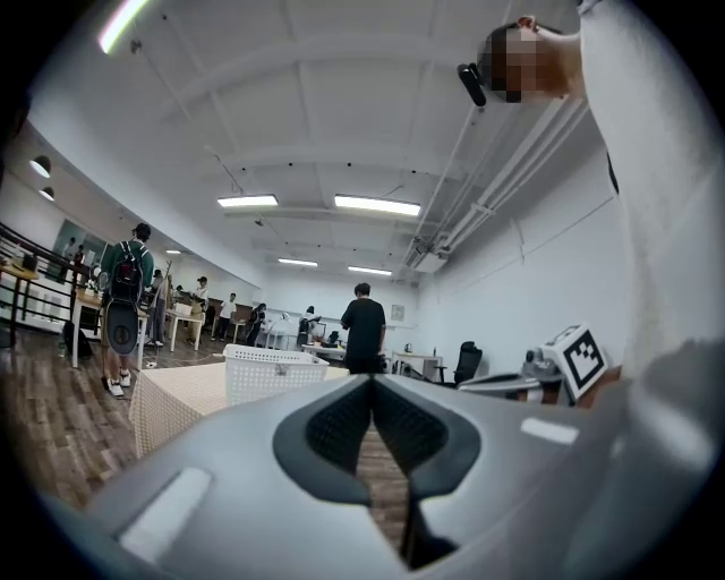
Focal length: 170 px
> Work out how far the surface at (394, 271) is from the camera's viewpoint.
approximately 17.1 ft
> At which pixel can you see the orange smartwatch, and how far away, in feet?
not in view
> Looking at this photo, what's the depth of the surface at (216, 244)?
approximately 11.0 ft
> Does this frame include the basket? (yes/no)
yes
